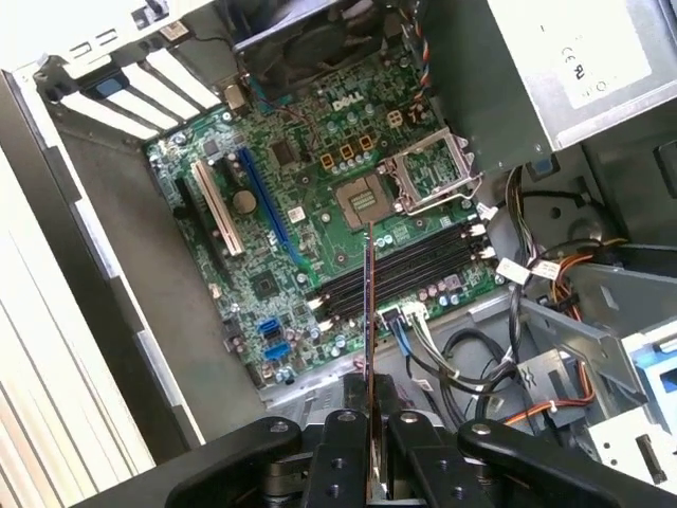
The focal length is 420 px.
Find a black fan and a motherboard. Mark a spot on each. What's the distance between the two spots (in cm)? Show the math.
Black fan: at (304, 44), depth ≈ 25.2 cm
Motherboard: at (276, 187), depth ≈ 36.7 cm
Offset in the image plane ≈ 7.5 cm
Depth offset = 36.7 - 25.2 = 11.5 cm
Distance = √(offset in the image plane² + depth offset²) = √(7.5² + 11.5²) = 13.7 cm
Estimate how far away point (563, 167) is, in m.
0.364
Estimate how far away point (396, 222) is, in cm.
36.4
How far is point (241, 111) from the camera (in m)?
0.357
